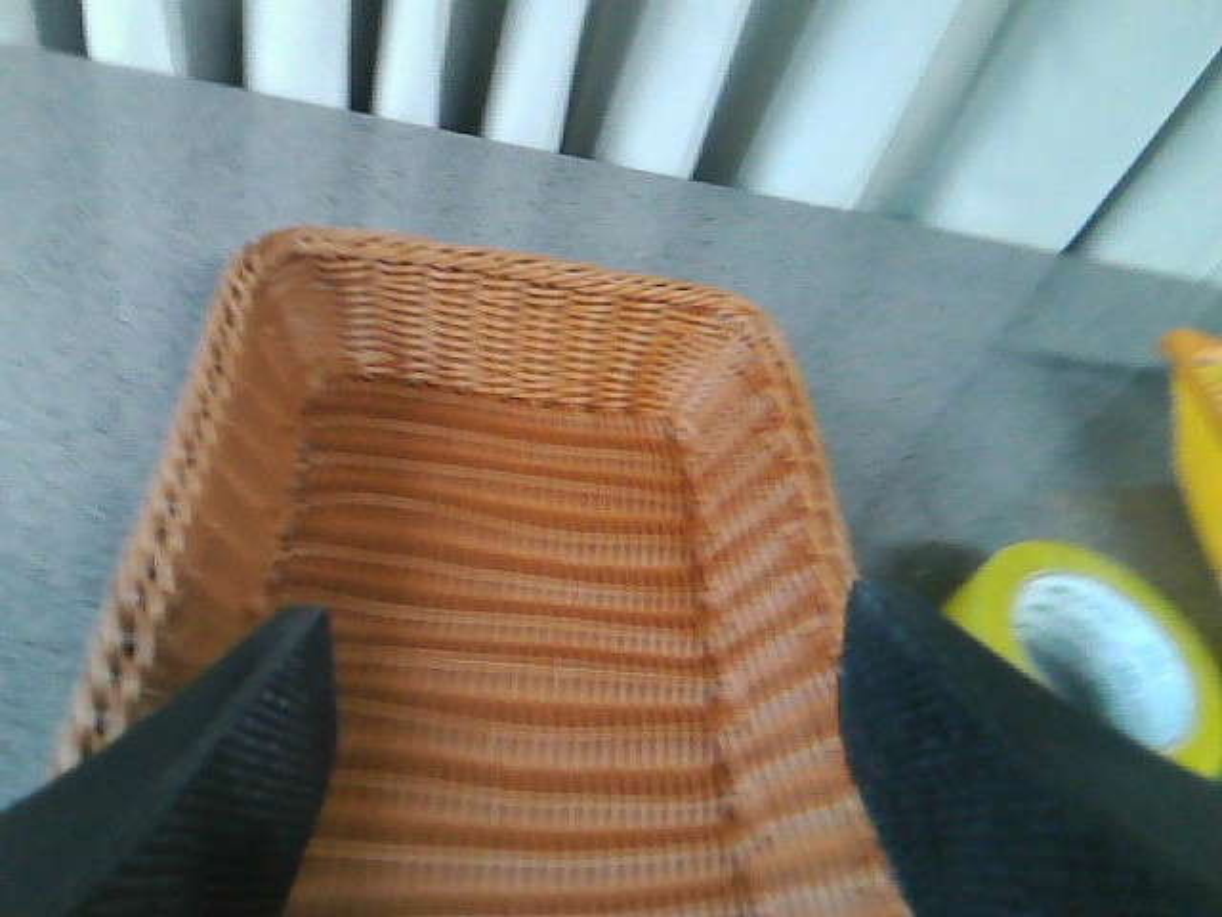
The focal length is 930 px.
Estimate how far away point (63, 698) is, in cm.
30.8
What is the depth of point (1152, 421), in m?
0.581
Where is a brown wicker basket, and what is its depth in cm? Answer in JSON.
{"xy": [541, 476], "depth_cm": 41.3}
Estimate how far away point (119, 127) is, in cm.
51.3
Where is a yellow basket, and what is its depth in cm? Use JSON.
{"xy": [1194, 352], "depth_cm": 51.2}
